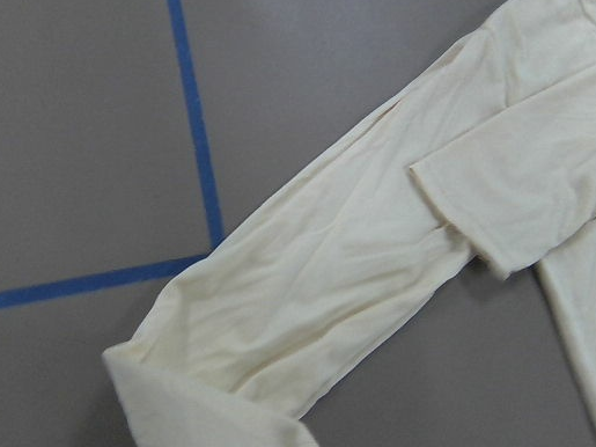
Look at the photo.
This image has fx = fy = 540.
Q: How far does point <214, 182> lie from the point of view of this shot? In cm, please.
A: 35.6
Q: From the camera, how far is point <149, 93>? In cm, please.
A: 37.0
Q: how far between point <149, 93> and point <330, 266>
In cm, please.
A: 17.2
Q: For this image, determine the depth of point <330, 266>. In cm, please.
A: 34.4
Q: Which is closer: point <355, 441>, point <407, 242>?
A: point <355, 441>
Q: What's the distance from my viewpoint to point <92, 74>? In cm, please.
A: 36.8
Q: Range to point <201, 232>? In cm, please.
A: 34.3
